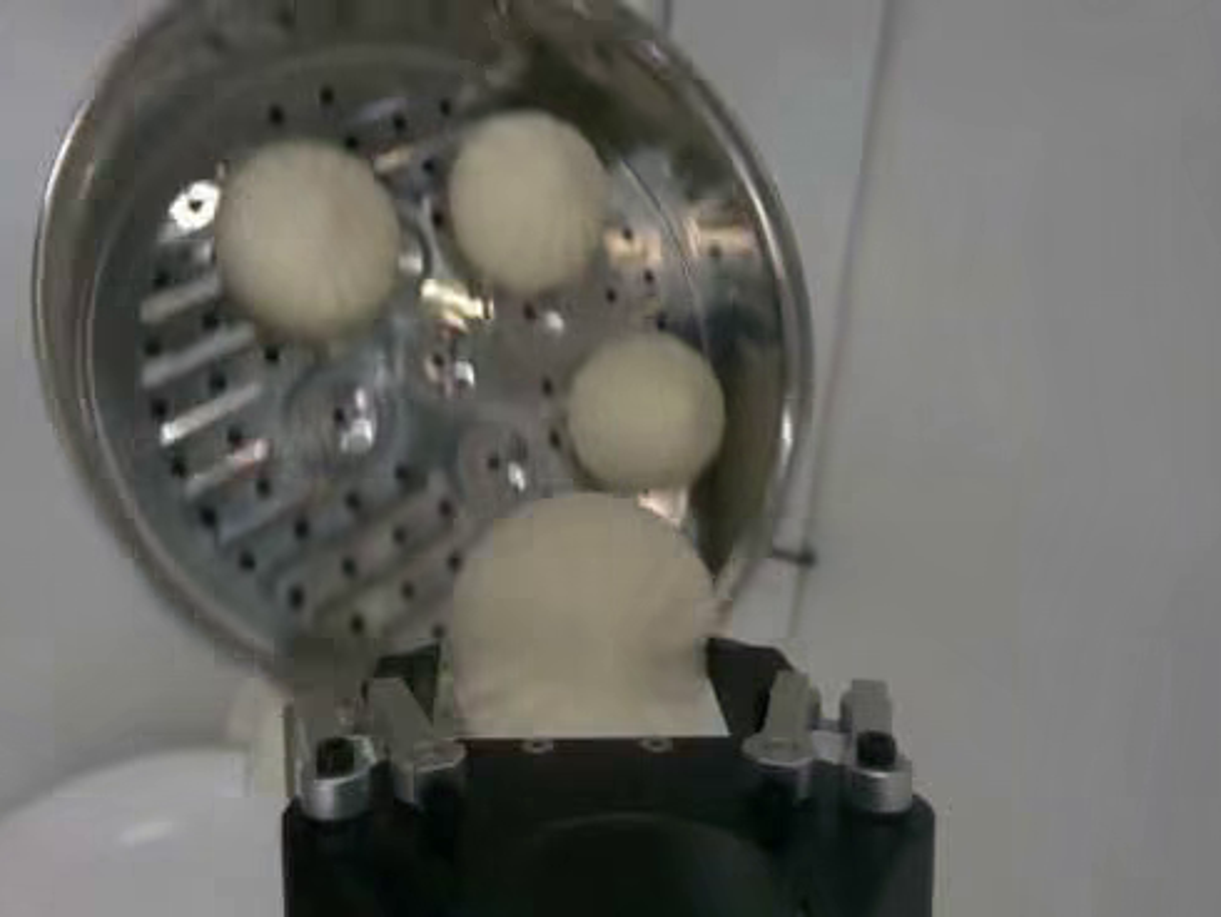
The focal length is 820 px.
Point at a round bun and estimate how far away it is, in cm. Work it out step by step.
Pixel: (529, 183)
Edge pixels: (528, 113), (528, 292)
Apparent span = 292 - 113 = 179 px
True span ≈ 7.6 cm
Distance from the camera = focal length · true span / apparent span = 820 · 7.6 / 179 = 34.8 cm
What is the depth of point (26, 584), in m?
0.430
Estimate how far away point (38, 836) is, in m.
0.406
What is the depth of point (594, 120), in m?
0.389
